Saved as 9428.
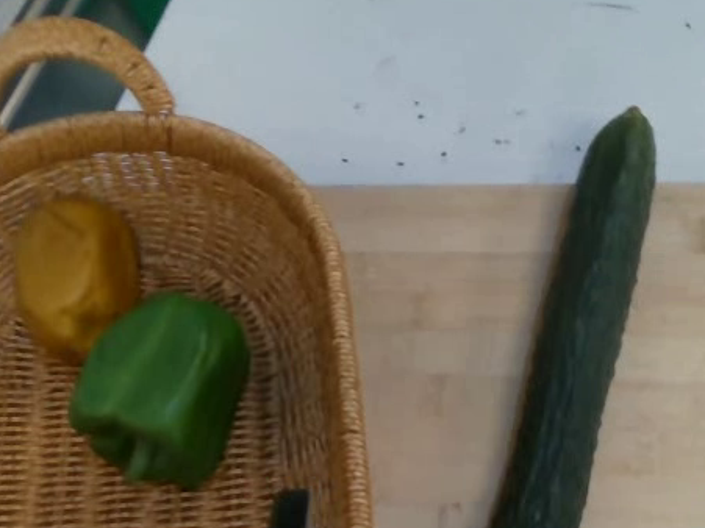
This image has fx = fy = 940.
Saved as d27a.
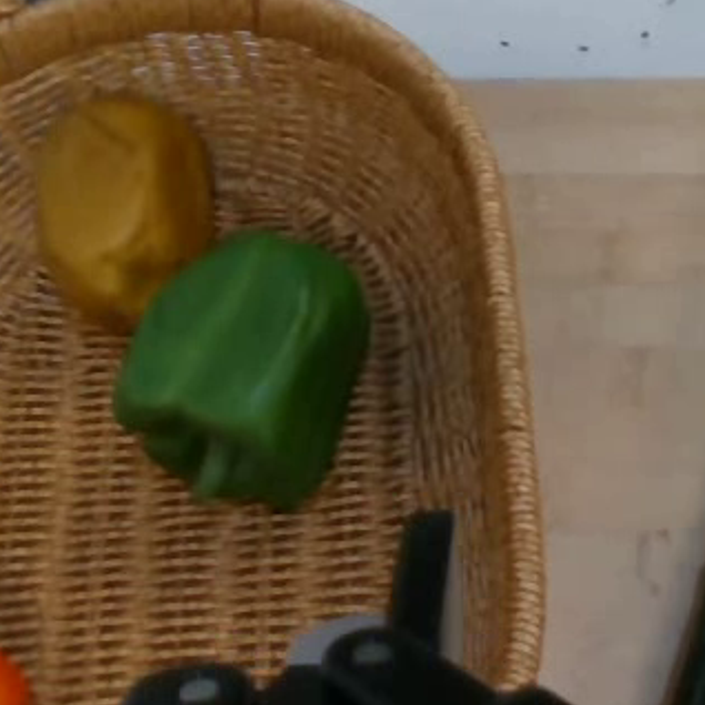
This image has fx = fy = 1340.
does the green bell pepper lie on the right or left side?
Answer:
left
